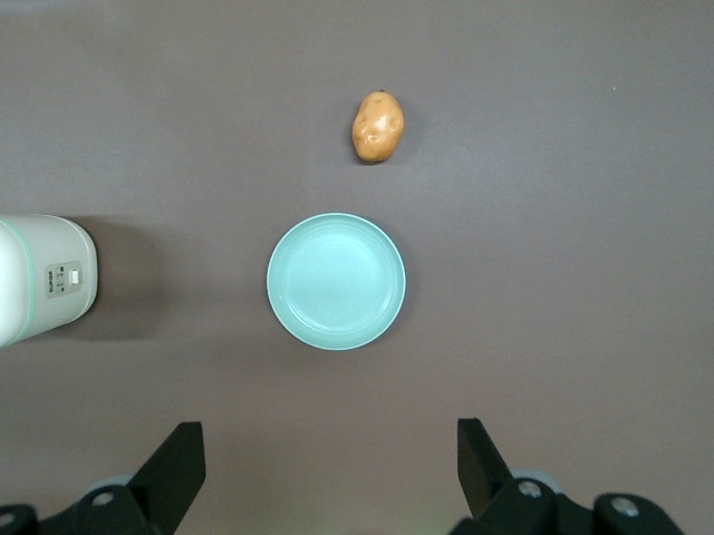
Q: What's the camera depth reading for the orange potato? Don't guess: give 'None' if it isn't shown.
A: ~561 mm
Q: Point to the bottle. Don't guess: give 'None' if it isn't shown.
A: None
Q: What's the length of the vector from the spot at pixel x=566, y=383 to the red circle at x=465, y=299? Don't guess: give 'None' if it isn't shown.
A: None
